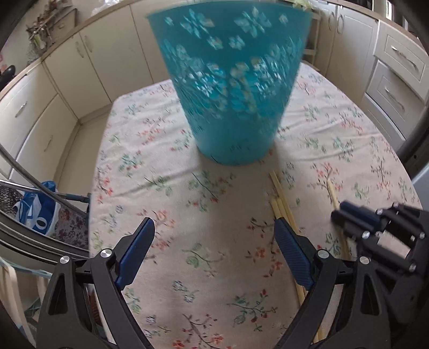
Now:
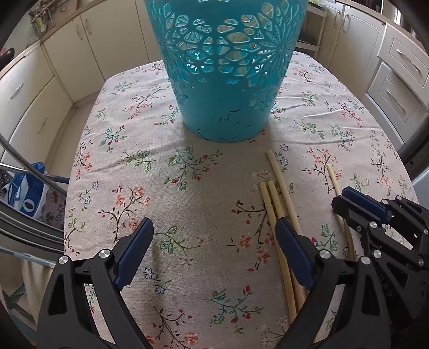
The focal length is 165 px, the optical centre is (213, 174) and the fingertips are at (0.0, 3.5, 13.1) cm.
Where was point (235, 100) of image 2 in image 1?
[246, 131]
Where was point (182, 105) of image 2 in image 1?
[196, 134]
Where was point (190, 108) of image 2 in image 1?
[204, 138]
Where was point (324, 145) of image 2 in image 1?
[326, 159]
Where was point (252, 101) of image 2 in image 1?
[261, 130]
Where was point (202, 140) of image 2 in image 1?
[216, 164]
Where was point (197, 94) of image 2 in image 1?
[211, 127]
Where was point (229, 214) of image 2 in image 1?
[245, 230]
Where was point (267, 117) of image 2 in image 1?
[273, 137]
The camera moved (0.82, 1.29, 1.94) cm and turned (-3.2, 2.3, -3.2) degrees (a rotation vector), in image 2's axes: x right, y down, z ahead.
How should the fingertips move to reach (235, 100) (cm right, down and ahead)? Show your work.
Match in image 1: (246, 131)
Lens distortion: too large to triangulate
Depth by eye ≈ 11.1 cm
Right of the camera ≈ 1.6 cm
Down from the camera ≈ -5.4 cm
Offset = (right, down, depth) - fingertips = (1.6, -5.4, 11.1) - (0.0, 3.5, 13.1) = (1.6, -8.9, -2.0) cm
Would the fingertips close on that exact spot? no
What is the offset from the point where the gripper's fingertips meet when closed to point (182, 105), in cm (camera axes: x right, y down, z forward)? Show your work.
Match in image 1: (196, 134)
Lens distortion: too large to triangulate
Depth by eye ≈ 13.9 cm
Right of the camera ≈ -2.8 cm
Down from the camera ≈ -6.2 cm
Offset = (right, down, depth) - fingertips = (-2.8, -6.2, 13.9) - (0.0, 3.5, 13.1) = (-2.8, -9.7, 0.8) cm
Would the fingertips close on that exact spot? no
